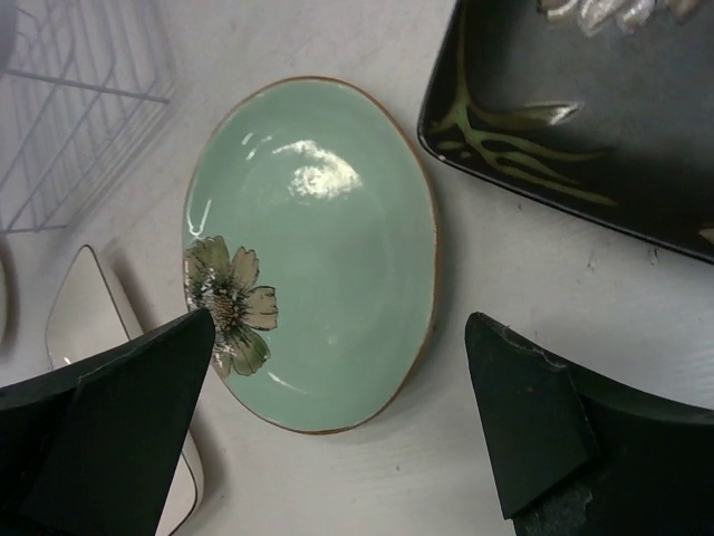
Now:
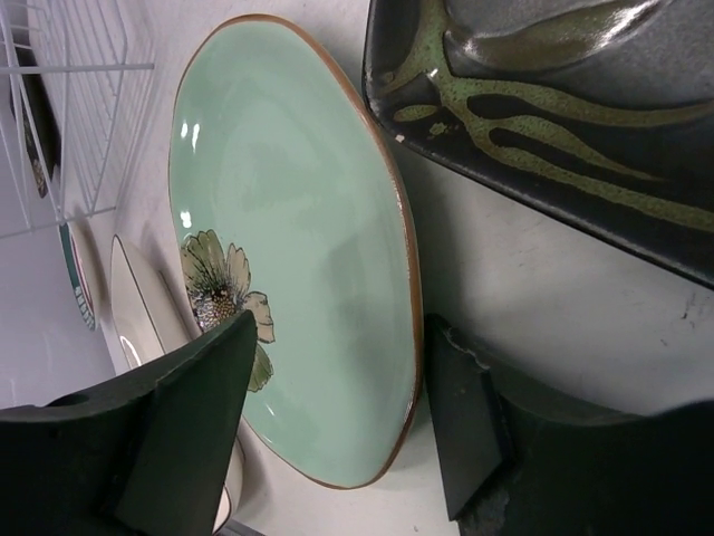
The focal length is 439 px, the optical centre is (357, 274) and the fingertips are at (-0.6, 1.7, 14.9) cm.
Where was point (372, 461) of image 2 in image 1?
[369, 408]
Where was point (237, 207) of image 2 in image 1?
[254, 216]
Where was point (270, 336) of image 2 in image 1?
[272, 324]
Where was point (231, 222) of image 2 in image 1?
[245, 228]
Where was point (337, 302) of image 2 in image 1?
[351, 288]
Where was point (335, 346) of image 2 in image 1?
[342, 326]
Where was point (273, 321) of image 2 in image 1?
[278, 309]
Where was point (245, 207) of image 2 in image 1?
[266, 215]
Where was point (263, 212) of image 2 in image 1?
[286, 218]
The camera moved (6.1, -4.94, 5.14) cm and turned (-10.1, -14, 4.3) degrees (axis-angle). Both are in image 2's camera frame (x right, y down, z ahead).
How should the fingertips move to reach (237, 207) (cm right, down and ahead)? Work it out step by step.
Same point in image 1: (254, 216)
Lens distortion: small
Without the rotation = (254, 216) rotated by (10.1, 14, -4.3) degrees = (354, 141)
Shift in x = 354 - 237 = 117 px
Pixels from centre = 354 - 357 = -3 px
Depth = (focal length * move right - pixels from centre * move ahead) / shift = (439 * 6.1 - (-3) * 5.14) / 117 = (2677.9 - (-15.42)) / 117 = 2693.32 / 117 = 23.0 cm
Right of the camera = (x - centre x) * depth / focal length = (237 - 357) * 23.0 / 439 = -6.3 cm
Down from the camera = (y - centre y) * depth / focal length = (207 - 274) * 23.0 / 439 = -3.5 cm
From the fingertips = (right, down, depth) - fingertips = (-6.3, -3.5, 23.0) - (-0.6, 1.7, 14.9) = (-5.7, -5.2, 8.1) cm
Between the fingers? no
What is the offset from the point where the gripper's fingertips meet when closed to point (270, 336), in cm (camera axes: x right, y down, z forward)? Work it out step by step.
Same point in image 1: (272, 324)
Lens distortion: small
Without the rotation = (272, 324) rotated by (10.1, 14, -4.3) degrees = (382, 248)
Shift in x = 382 - 270 = 112 px
Pixels from centre = 382 - 357 = 25 px
Depth = (focal length * move right - pixels from centre * move ahead) / shift = (439 * 6.1 - 25 * 5.14) / 112 = (2677.9 - 128.5) / 112 = 2549.4 / 112 = 22.8 cm
Right of the camera = (x - centre x) * depth / focal length = (270 - 357) * 22.8 / 439 = -4.5 cm
Down from the camera = (y - centre y) * depth / focal length = (336 - 274) * 22.8 / 439 = 3.2 cm
From the fingertips = (right, down, depth) - fingertips = (-4.5, 3.2, 22.8) - (-0.6, 1.7, 14.9) = (-3.9, 1.5, 7.9) cm
Between the fingers? no
